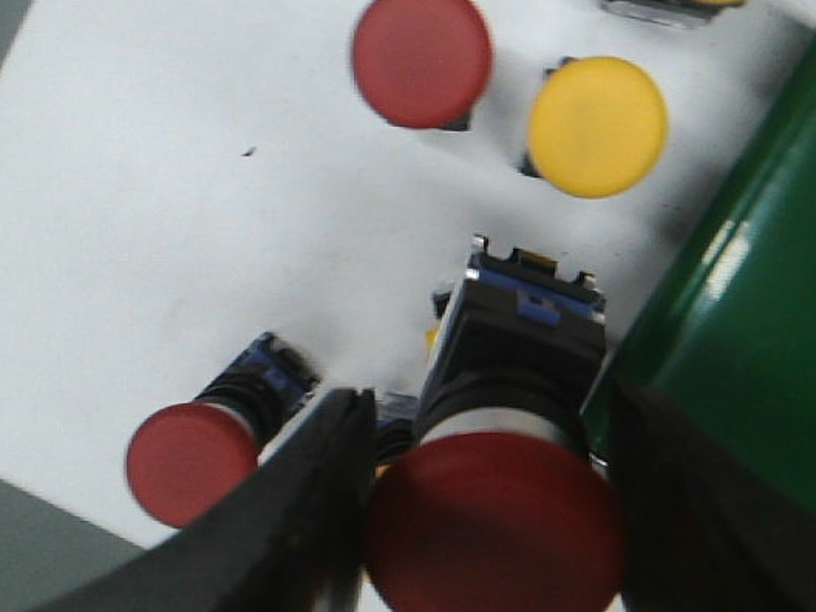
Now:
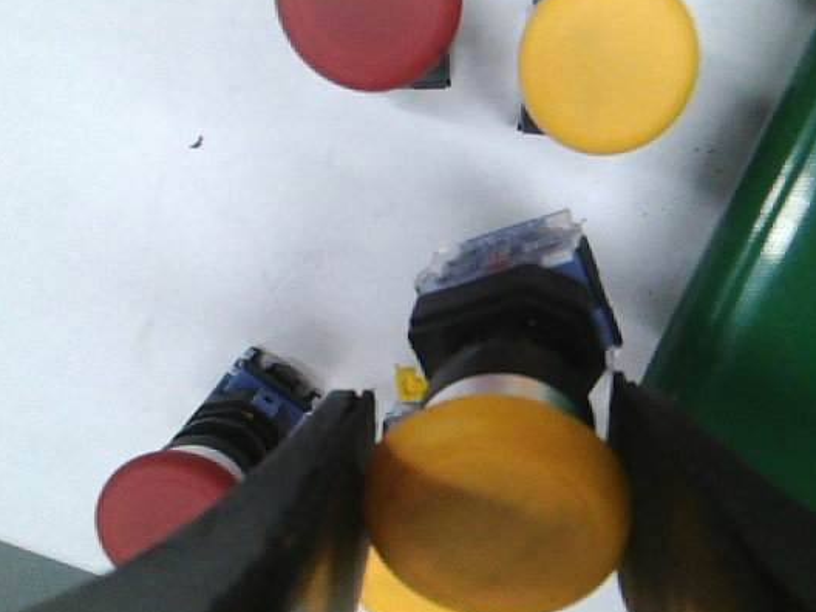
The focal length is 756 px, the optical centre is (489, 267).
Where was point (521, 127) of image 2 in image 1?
[523, 170]
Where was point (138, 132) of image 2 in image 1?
[197, 137]
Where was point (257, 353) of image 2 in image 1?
[270, 337]
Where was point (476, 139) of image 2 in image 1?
[482, 176]
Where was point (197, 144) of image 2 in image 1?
[248, 153]
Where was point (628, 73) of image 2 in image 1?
[613, 138]
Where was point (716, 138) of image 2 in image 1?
[681, 198]
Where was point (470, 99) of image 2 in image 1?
[482, 142]
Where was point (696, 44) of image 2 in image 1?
[667, 122]
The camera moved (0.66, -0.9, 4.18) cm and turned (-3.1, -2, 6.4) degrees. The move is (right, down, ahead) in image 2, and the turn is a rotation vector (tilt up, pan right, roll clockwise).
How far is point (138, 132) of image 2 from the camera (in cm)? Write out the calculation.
Match in image 1: (197, 137)
Lens distortion: small
Corrected for the turn = (197, 137) rotated by (3.1, 2, -6.4) degrees = (209, 128)
Parallax in x = 209 − 138 = 71 px
Pixels from centre = 209 − 489 = -280 px
Depth = (focal length × move right − pixels from centre × move ahead) / parallax = (756 × 0.66 − (-280) × 4.18) / 71 = (498.96 − (-1170.4)) / 71 = 1669.36 / 71 = 23.5 cm
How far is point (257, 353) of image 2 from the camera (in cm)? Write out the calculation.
Match in image 1: (270, 337)
Lens distortion: small
Corrected for the turn = (270, 337) rotated by (3.1, 2, -6.4) degrees = (306, 318)
Parallax in x = 306 − 257 = 49 px
Pixels from centre = 306 − 489 = -183 px
Depth = (focal length × move right − pixels from centre × move ahead) / parallax = (756 × 0.66 − (-183) × 4.18) / 49 = (498.96 − (-764.94)) / 49 = 1263.9 / 49 = 25.8 cm
